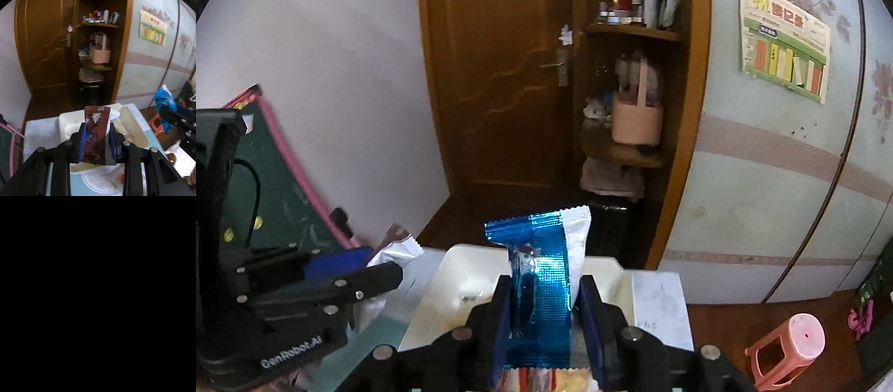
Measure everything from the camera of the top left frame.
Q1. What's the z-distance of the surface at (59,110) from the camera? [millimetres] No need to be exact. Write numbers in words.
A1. one thousand two hundred ninety-three millimetres

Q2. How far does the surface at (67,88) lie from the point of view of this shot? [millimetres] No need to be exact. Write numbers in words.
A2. one thousand five hundred thirteen millimetres

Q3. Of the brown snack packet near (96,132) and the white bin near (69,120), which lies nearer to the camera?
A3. the brown snack packet

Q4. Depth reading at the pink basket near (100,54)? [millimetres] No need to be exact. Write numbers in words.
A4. eight hundred twenty-five millimetres

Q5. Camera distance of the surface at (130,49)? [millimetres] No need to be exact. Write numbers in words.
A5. six hundred ninety-five millimetres

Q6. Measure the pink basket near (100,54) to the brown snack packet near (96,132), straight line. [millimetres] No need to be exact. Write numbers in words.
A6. eight hundred fifty-seven millimetres

